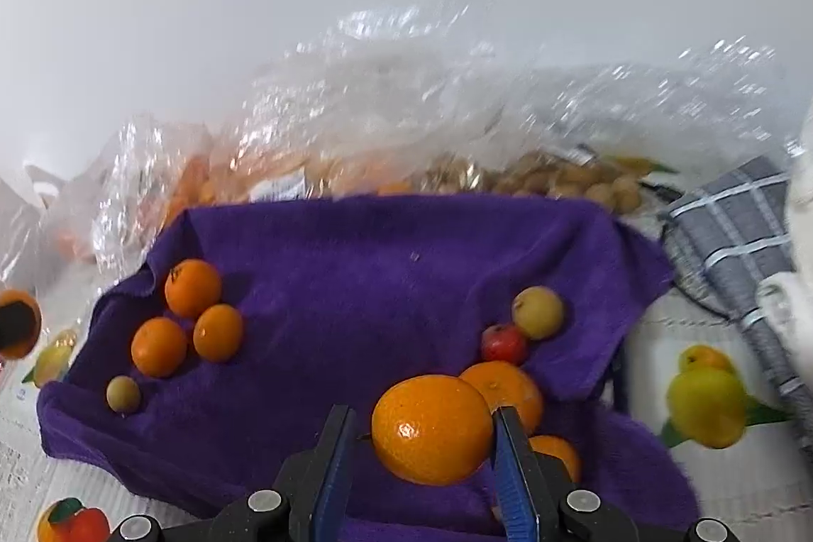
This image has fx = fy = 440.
Hey, quick question: would the yellowish fruit at 538,312 be narrow enough for the gripper if the fingers open to 2 inches?
(A) Yes (B) No
(A)
Toward the grey checked cloth at 735,222: must the yellowish fruit at 538,312 shift left or right in the frame?
(A) left (B) right
(B)
For a robot that picked up the red fruit at 504,344, which way would it carry it to reach the grey checked cloth at 735,222, left or right in the frame?
(A) right (B) left
(A)
Which direction on screen, down or up, brings the yellowish fruit at 538,312 to the grey checked cloth at 735,222?
(A) down (B) up
(B)
In the picture, does the path from the grey checked cloth at 735,222 to the red fruit at 504,344 go down or up?
(A) up (B) down
(B)
